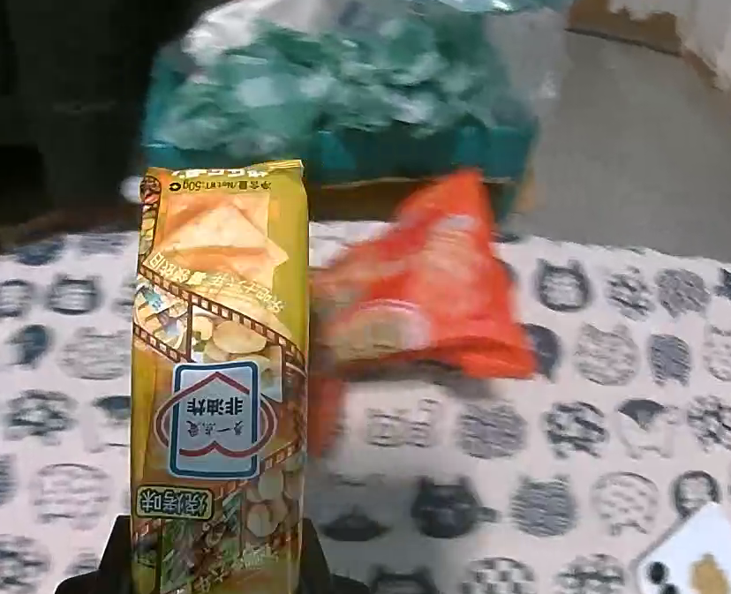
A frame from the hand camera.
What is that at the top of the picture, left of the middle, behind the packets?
It's a teal container filled with crumpled-looking green items.
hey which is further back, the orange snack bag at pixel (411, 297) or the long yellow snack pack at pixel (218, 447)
The orange snack bag.
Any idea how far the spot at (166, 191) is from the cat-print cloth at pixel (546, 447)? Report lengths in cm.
24.5 centimetres.
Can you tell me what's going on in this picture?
A long yellow snack pack is held upside down over a patterned cloth, with a red-orange packet behind it and a teal container of green items at the back.
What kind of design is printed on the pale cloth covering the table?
It has rows of dark and outlined cartoon cats.
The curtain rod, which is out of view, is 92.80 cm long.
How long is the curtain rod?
The curtain rod is 92.80 cm long.
